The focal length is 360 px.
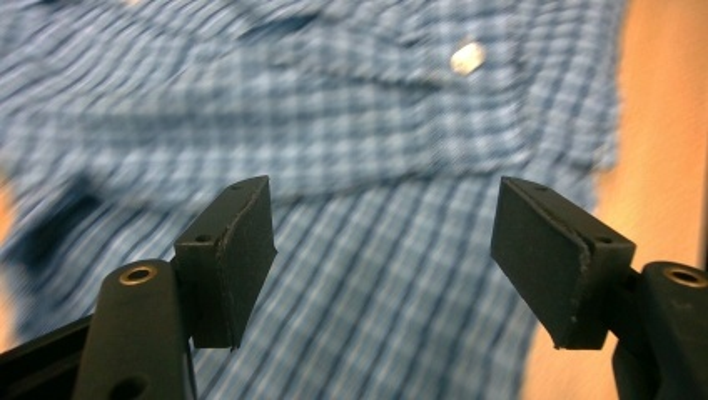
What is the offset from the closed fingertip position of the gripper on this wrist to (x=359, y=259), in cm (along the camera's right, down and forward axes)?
(-0.8, 2.0, 2.6)

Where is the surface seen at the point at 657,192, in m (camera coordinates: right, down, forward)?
(0.121, -0.003, 0.144)

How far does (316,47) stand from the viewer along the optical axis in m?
0.17

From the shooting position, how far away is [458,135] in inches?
6.01

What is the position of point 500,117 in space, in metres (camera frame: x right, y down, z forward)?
(0.062, -0.036, 0.154)

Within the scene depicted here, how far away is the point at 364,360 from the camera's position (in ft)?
0.40

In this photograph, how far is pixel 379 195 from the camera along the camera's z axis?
14.8cm

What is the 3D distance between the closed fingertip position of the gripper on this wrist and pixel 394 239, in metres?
0.03

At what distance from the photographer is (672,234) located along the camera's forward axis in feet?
0.45

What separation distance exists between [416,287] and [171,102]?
0.453ft

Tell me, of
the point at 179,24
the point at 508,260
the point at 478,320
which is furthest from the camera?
the point at 179,24

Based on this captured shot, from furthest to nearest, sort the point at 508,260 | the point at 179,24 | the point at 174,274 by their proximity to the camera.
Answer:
the point at 179,24, the point at 508,260, the point at 174,274

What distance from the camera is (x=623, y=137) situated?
0.510ft

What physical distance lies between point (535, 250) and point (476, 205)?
0.202 ft

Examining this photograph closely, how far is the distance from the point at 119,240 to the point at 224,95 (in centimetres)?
7.8

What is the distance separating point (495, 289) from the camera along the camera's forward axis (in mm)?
130

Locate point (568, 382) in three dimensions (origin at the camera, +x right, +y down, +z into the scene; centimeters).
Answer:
(6.9, 5.9, 11.6)

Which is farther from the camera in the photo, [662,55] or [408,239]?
[662,55]

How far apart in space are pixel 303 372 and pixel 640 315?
0.10 m

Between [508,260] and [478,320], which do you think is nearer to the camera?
[508,260]

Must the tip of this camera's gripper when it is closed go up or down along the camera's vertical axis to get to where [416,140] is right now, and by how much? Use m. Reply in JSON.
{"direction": "up", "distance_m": 0.027}

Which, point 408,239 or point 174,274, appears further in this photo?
point 408,239

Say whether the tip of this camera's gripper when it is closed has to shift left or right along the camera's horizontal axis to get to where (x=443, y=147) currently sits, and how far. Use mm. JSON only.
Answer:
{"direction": "right", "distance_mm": 27}

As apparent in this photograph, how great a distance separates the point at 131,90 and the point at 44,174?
54 millimetres

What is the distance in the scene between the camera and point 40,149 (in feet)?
0.55

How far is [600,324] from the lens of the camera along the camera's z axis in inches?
2.79

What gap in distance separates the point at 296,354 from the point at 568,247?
0.301 feet
